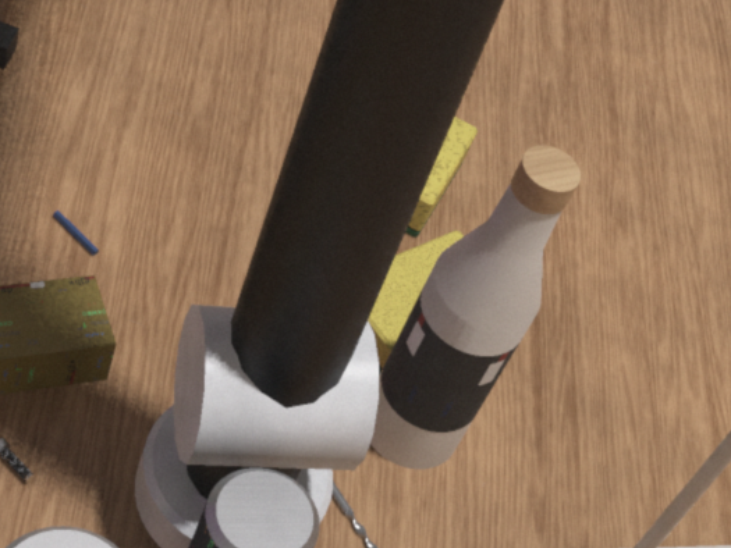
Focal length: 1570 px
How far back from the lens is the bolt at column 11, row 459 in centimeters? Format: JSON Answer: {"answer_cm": 83.6}
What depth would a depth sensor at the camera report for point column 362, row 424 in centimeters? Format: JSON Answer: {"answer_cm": 76.2}
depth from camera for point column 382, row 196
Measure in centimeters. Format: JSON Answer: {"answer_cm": 64.7}
